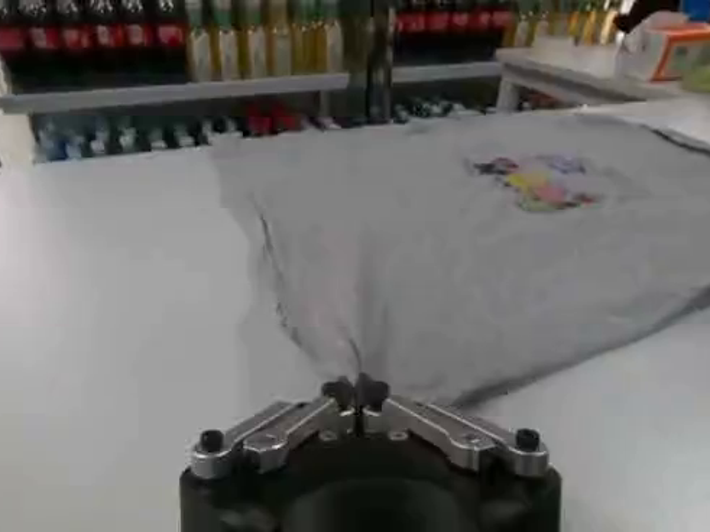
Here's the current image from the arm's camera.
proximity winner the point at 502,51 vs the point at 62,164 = the point at 62,164
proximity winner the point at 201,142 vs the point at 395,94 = the point at 201,142
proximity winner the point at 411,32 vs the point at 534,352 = the point at 534,352
